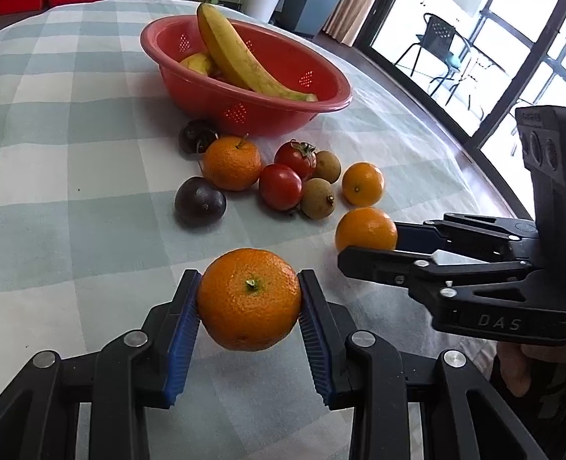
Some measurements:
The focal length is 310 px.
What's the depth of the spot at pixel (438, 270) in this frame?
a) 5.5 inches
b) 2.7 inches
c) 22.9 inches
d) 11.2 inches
a
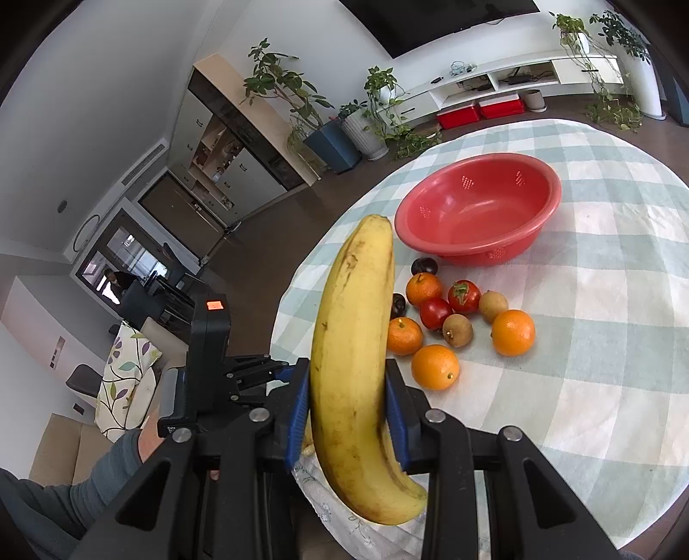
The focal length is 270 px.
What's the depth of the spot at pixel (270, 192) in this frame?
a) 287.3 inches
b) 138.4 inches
b
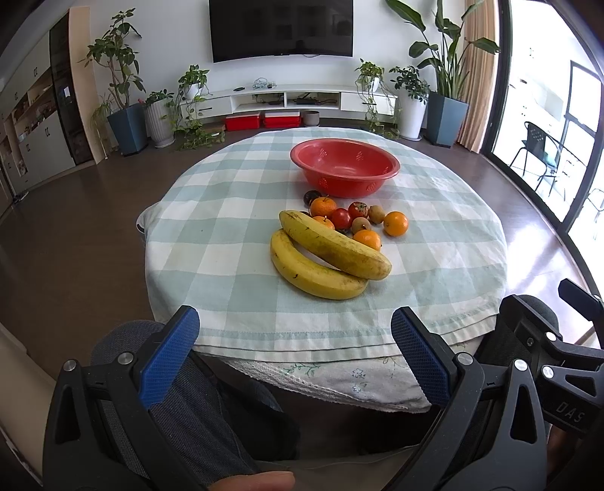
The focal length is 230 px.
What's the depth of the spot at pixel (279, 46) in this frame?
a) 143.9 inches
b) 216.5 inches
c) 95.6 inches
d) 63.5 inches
d
